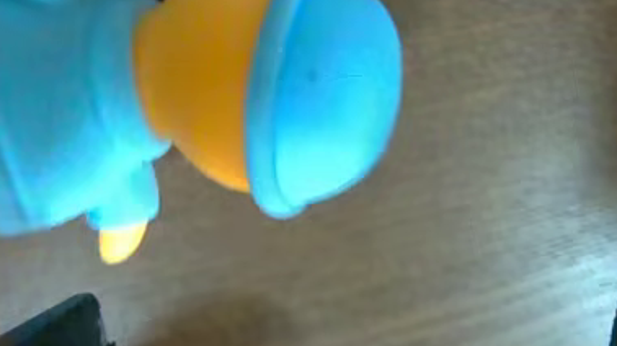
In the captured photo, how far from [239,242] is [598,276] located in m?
0.117

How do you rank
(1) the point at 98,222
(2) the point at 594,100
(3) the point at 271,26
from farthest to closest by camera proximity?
(2) the point at 594,100
(1) the point at 98,222
(3) the point at 271,26

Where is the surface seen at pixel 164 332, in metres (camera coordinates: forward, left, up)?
(0.169, 0.043, -0.048)

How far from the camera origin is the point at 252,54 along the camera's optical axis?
0.294 ft

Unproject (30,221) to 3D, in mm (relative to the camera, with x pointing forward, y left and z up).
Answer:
(108, 53, -9)

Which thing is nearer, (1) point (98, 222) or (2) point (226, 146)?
(2) point (226, 146)

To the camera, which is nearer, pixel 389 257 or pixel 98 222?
pixel 98 222

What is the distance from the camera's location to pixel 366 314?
0.558ft

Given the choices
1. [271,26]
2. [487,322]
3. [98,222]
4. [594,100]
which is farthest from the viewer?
[487,322]

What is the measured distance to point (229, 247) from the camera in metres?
0.159

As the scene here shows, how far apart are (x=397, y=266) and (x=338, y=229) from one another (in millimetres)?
23

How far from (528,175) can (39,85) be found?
0.128 metres

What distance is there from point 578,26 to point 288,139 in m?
0.097

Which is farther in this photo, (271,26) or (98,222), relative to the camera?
(98,222)

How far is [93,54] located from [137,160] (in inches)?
0.90

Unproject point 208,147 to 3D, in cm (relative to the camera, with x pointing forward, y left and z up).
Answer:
(9.9, 1.8, 0.5)

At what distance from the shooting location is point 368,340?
6.83 inches

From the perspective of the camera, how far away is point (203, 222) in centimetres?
15.6

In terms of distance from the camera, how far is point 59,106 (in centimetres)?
10.2

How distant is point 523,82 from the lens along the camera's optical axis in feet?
0.472

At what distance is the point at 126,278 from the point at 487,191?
109 mm

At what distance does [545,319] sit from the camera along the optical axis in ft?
0.569

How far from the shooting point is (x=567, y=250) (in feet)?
0.538
